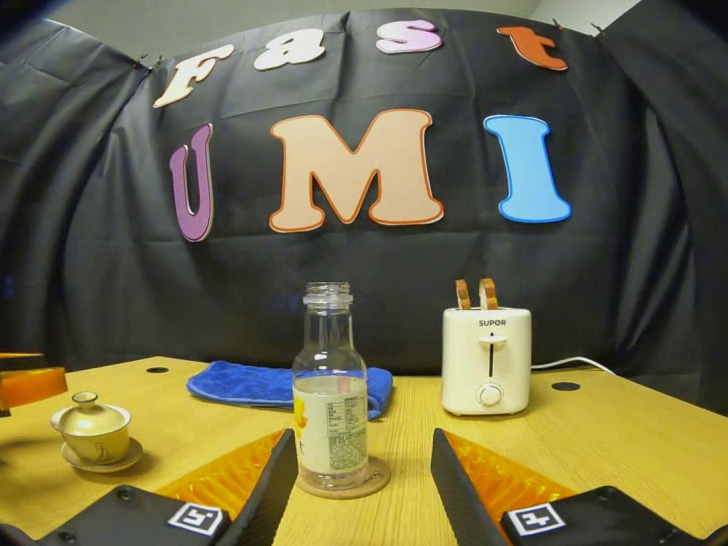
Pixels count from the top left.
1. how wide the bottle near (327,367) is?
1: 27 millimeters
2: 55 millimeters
2
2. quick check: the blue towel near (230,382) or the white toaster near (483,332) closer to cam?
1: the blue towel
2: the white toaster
2
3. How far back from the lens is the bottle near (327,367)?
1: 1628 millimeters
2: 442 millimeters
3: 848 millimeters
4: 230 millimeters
4
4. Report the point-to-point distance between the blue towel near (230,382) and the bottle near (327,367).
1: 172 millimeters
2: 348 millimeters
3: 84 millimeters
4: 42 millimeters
2
